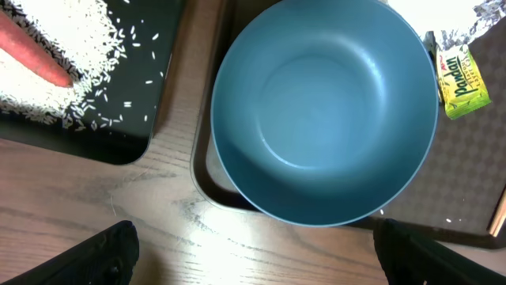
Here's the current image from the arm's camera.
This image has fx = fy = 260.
In a horizontally flipped, selfie-style version of this photo, is the carrot on the right or left?
Answer:
right
Would someone who claims the carrot lies left of the image centre be mistaken?
Answer:
no
